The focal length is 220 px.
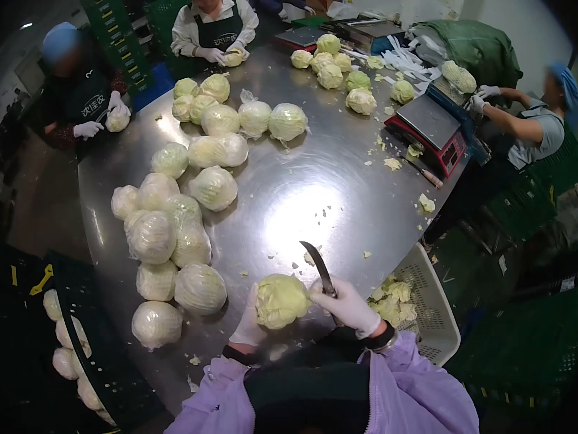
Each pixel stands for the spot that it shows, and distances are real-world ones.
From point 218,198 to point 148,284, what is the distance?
297 mm

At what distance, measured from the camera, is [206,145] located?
64.4 cm

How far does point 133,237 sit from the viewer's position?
0.415 meters

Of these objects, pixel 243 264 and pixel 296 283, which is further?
pixel 243 264

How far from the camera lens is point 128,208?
0.560 m

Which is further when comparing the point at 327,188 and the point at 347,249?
the point at 327,188

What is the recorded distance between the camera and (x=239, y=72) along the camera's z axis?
0.981 metres

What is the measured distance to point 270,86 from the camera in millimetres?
1082

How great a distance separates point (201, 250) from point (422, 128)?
832 millimetres

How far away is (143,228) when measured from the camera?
427mm

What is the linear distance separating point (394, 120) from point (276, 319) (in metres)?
0.779

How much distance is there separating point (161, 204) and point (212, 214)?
0.164 m

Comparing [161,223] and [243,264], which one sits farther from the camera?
[243,264]

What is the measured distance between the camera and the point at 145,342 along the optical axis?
40.5cm

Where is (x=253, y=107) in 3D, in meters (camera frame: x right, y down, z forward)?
(-0.116, -0.366, 0.672)

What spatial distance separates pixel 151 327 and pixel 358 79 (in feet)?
3.692

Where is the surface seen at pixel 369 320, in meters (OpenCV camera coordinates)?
(0.132, 0.168, 0.316)

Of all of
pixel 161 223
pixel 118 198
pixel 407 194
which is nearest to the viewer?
pixel 161 223

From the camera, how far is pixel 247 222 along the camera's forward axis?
64.9 centimetres

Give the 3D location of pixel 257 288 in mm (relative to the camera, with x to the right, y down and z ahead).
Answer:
(-60, 138, 409)

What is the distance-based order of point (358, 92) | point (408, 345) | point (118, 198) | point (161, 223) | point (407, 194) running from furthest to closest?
point (358, 92), point (407, 194), point (118, 198), point (161, 223), point (408, 345)

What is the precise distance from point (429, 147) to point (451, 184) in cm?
17.8

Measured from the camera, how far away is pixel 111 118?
718 millimetres
